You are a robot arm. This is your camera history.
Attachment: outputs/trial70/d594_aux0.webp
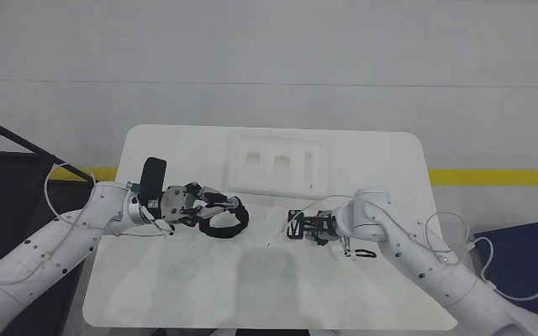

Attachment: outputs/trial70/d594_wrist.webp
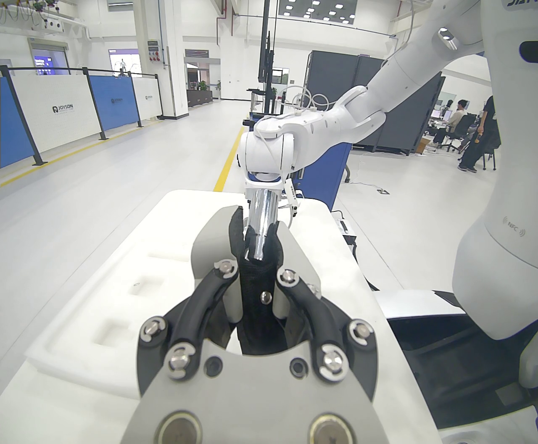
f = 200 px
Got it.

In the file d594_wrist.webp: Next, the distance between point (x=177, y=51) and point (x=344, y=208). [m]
5.62 m
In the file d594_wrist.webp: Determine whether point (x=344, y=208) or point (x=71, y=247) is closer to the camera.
Point (x=71, y=247), by the look of it.
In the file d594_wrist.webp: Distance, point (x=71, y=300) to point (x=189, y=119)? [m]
Somewhere around 6.56 m.
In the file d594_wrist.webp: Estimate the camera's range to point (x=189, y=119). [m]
Close to 5.79 m.
